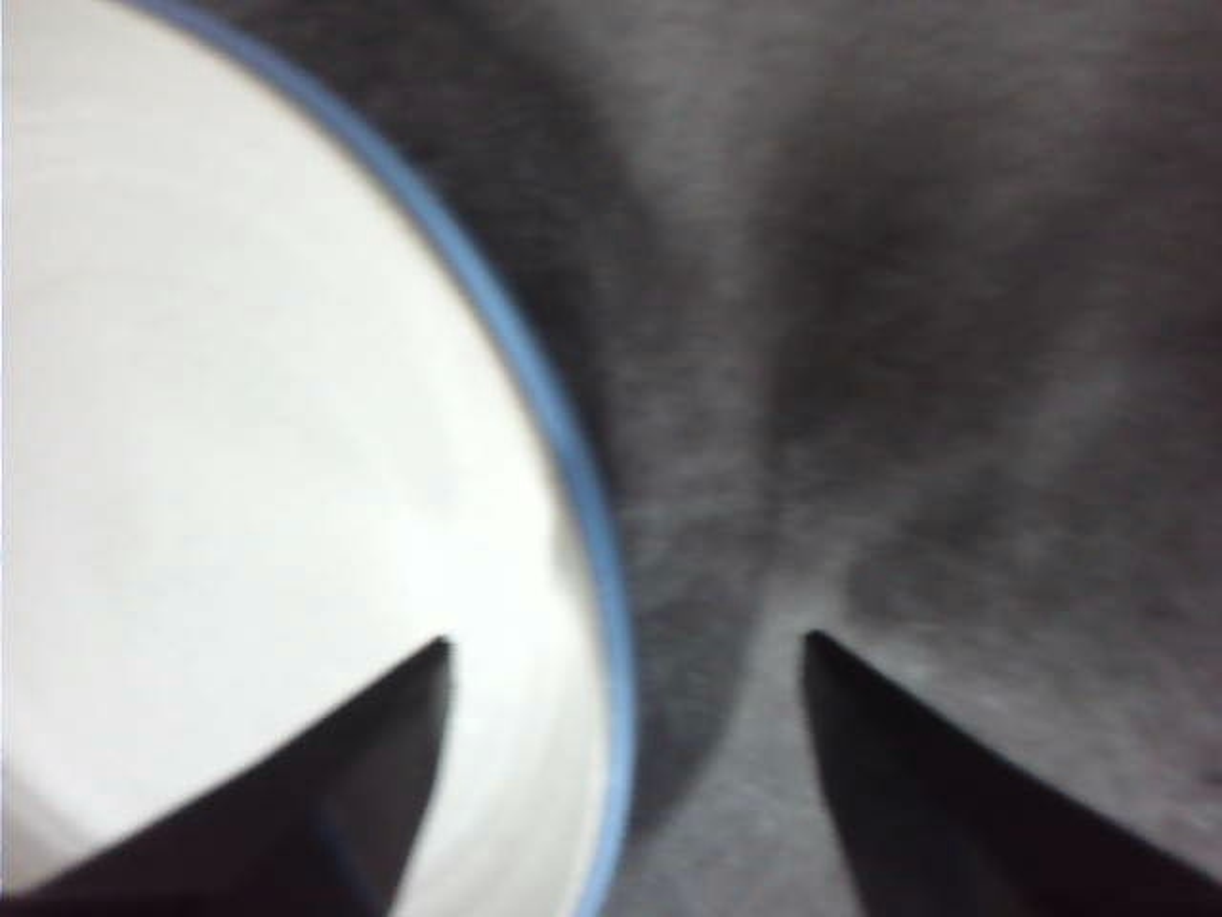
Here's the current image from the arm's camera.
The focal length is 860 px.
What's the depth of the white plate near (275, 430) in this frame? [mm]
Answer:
approximately 153 millimetres
